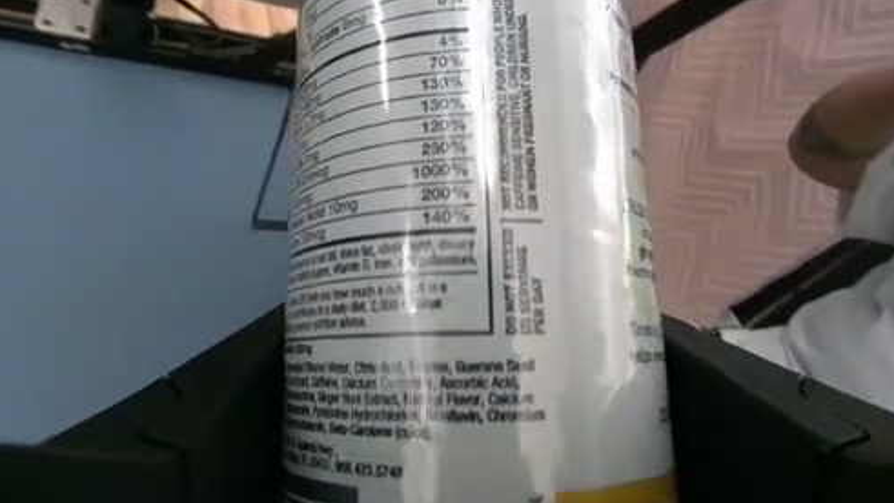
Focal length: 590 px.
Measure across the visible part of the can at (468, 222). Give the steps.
True size ≈ 5.1 cm
Edge pixels: (290, 222), (647, 222)
Size in pixels = 647 - 290 = 357 px
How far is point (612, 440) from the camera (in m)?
0.069
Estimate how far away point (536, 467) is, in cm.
6.6
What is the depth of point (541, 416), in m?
0.067
